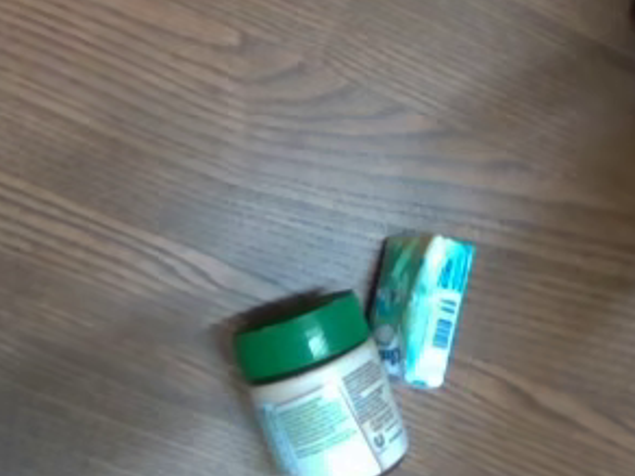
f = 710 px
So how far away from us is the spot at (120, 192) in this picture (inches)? 14.8 inches.
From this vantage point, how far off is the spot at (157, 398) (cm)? 37.2 centimetres.
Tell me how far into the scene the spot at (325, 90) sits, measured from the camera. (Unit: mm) 403 millimetres.
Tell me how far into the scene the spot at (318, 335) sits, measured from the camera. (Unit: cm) 32.7 centimetres.
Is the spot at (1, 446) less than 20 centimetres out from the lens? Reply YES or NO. NO.
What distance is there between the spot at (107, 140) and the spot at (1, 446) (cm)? 16.7 centimetres.
